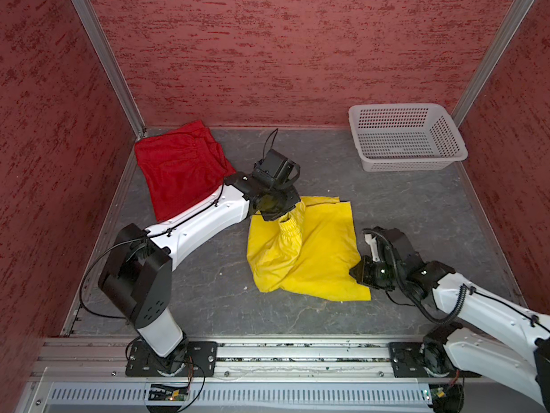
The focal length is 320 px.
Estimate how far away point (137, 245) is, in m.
0.500
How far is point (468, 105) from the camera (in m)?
1.169
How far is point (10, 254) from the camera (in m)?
0.679
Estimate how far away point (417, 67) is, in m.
1.065
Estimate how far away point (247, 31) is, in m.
0.966
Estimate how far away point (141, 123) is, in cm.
125.4
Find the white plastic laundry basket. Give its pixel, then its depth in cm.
(425, 137), 121.2 cm
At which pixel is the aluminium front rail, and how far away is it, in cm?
(60, 358), 76.2 cm
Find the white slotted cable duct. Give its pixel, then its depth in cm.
(200, 397), 71.2 cm
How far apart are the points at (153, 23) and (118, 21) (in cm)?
10.3
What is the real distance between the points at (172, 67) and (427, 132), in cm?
94.2
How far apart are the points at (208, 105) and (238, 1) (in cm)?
41.0
